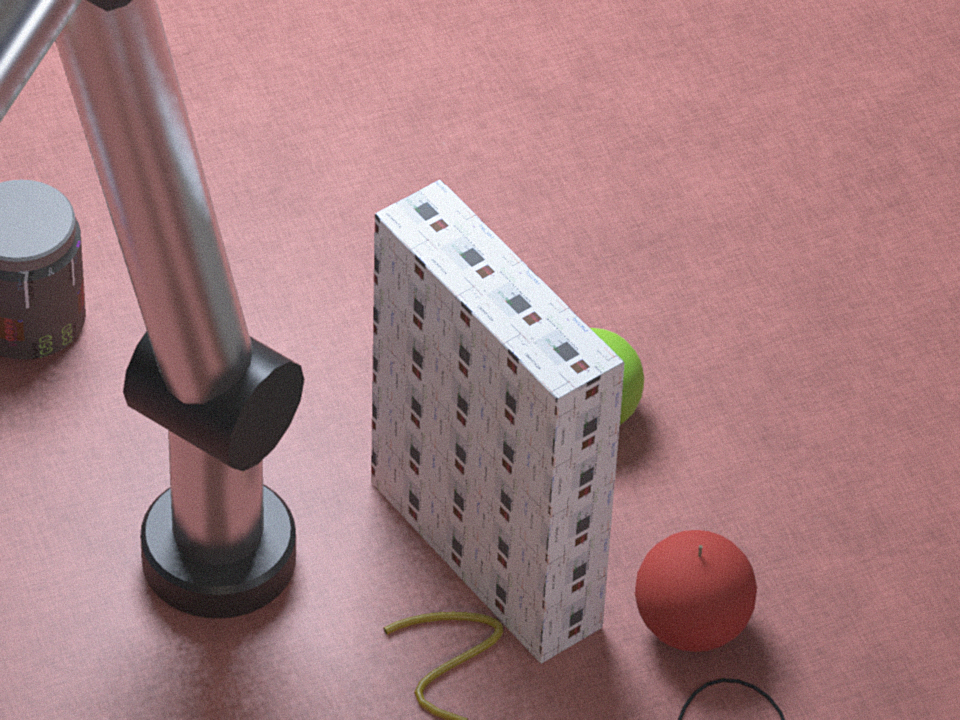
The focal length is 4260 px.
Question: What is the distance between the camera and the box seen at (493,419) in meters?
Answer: 2.83 metres

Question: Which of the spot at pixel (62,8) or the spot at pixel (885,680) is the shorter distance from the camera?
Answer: The spot at pixel (62,8)

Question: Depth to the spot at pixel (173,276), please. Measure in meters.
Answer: 2.68 metres

